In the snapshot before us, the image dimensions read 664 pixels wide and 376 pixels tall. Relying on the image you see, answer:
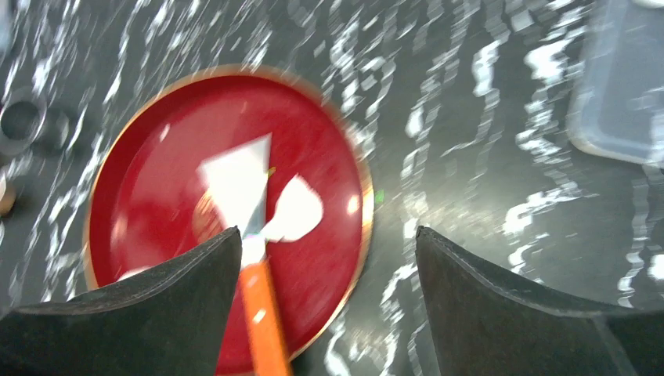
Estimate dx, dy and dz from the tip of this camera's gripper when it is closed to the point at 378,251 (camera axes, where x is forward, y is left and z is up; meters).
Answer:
(0.151, -0.048, -0.035)

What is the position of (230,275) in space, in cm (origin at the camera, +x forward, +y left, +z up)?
(13.2, 4.0, -3.3)

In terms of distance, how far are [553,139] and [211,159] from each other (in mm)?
311

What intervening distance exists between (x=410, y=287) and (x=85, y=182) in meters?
0.36

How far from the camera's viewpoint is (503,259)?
10.98 inches

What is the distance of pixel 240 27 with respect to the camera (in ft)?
1.17

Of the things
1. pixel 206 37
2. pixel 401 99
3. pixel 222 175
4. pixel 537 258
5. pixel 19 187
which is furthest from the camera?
pixel 19 187

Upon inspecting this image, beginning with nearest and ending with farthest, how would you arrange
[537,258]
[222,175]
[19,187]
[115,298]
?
[115,298], [537,258], [222,175], [19,187]

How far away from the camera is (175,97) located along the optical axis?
1.139ft

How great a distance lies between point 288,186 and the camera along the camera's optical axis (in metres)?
0.32

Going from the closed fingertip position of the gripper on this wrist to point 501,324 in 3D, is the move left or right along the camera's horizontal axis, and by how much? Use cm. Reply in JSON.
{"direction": "right", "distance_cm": 4.5}

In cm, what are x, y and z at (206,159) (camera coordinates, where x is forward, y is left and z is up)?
(34.2, 12.7, 3.2)

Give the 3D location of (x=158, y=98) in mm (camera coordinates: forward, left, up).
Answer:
(345, 178, 95)

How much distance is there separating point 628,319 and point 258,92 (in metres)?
0.34

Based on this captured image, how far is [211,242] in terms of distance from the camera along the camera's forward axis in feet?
0.40

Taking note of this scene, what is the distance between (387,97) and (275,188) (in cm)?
13.5

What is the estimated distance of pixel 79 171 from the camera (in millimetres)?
379

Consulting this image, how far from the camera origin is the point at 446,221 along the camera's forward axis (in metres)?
0.29

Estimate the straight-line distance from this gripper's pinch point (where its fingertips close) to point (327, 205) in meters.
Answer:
0.16

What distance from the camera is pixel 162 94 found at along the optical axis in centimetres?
34.3

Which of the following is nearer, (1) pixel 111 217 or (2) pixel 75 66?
(1) pixel 111 217

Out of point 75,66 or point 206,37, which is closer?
point 206,37

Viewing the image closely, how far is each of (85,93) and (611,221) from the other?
539 millimetres

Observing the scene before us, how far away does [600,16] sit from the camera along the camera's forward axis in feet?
0.93

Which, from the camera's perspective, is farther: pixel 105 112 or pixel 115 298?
pixel 105 112

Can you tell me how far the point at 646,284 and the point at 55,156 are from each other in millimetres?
587

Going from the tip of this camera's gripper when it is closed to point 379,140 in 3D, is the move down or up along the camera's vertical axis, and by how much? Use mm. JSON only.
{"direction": "up", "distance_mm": 64}
